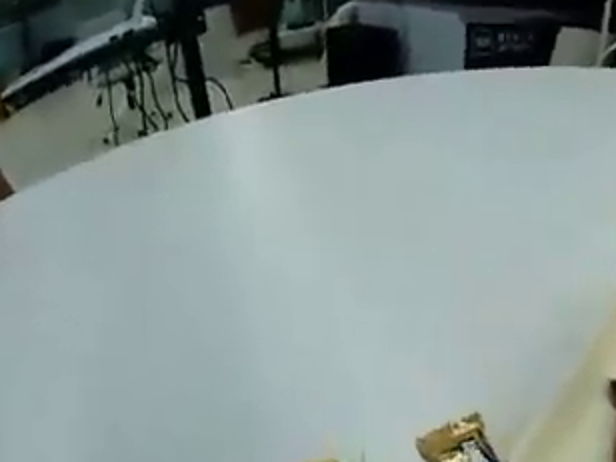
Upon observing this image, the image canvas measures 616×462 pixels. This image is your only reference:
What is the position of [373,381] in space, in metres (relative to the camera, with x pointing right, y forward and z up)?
(0.027, 0.177, -0.066)

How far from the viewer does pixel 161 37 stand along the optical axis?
0.628 m

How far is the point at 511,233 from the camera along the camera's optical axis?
25.0cm

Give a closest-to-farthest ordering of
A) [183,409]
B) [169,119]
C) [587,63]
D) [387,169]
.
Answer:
[183,409] → [387,169] → [587,63] → [169,119]

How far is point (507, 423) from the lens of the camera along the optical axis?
0.480 ft

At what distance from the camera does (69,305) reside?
25.6cm

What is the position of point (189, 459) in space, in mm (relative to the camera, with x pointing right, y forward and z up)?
(-56, 158, -94)

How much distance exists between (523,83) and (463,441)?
56.0 centimetres

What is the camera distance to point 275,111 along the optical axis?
496mm

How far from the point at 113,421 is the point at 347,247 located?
0.168m

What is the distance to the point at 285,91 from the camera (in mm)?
3212

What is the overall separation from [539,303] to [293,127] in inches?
12.61

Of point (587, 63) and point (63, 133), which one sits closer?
point (587, 63)

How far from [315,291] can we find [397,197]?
0.108m

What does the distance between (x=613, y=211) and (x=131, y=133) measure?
127.93 inches

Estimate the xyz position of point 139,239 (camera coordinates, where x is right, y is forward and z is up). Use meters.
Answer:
(-0.131, 0.307, -0.003)

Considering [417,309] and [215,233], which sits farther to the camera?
[215,233]

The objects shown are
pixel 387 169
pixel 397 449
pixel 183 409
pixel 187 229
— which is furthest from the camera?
pixel 387 169

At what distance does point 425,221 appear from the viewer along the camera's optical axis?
27.1 centimetres

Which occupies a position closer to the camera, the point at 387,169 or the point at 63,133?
the point at 387,169

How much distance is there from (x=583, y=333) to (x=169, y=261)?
0.836ft

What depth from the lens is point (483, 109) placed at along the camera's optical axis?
444mm

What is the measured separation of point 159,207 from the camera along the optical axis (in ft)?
1.122
